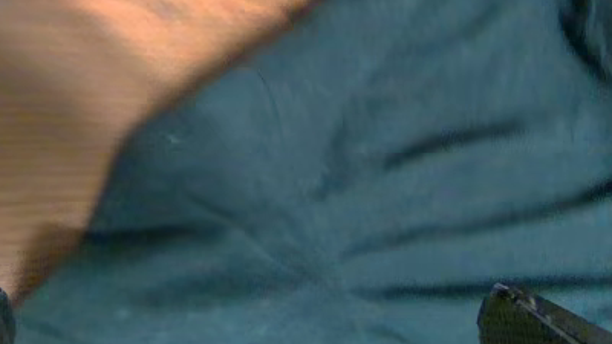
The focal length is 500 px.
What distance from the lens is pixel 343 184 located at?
0.900ft

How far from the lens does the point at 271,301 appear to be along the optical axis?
234 mm

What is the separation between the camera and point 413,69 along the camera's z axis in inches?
13.12

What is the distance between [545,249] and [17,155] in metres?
0.337

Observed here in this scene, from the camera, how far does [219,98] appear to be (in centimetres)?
24.2

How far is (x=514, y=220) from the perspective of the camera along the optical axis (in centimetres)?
35.5

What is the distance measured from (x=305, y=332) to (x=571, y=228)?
0.248 m

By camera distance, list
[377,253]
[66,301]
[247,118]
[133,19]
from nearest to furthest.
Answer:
[66,301] → [133,19] → [247,118] → [377,253]

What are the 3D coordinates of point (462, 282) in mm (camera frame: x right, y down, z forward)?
(91, 64, 311)

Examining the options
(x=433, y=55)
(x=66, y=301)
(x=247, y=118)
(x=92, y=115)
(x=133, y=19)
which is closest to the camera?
(x=66, y=301)

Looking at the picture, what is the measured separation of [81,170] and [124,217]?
0.026 metres

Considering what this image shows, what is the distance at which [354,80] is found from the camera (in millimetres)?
299

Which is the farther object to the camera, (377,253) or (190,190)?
(377,253)

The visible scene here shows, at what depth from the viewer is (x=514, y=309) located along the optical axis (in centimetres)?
9.2

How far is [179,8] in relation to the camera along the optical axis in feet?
0.788

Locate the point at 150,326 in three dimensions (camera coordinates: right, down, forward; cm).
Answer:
(-6.3, 6.2, 19.9)

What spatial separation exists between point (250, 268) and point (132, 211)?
6.0 cm

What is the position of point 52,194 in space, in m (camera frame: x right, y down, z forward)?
(-0.100, 0.009, 0.187)

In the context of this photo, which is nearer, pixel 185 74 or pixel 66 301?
pixel 66 301

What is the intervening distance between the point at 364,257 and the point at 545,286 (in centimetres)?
15.6

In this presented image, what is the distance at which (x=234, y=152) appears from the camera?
9.45 inches

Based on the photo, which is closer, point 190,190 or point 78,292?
point 78,292

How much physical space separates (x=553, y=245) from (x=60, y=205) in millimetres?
329
